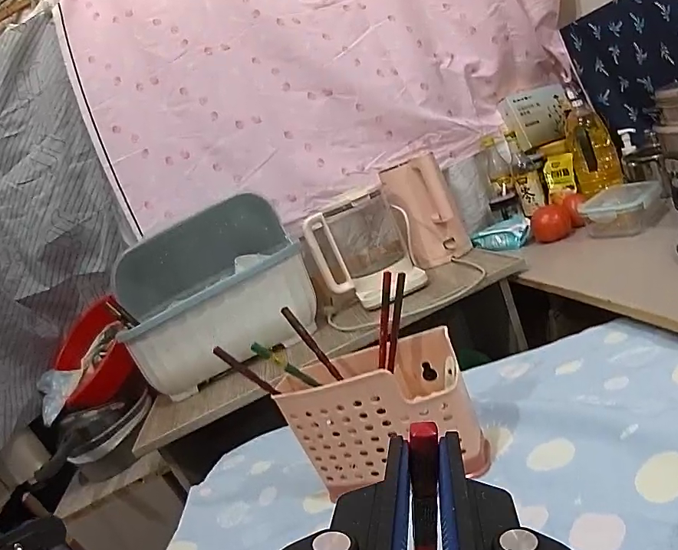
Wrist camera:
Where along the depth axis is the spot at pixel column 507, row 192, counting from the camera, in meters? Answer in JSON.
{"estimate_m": 1.204}
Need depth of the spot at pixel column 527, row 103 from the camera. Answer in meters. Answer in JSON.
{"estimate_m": 1.232}
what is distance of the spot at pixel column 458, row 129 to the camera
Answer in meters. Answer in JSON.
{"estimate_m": 1.208}
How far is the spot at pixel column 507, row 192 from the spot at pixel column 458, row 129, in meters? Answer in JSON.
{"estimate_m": 0.217}
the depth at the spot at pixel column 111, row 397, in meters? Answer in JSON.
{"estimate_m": 0.964}
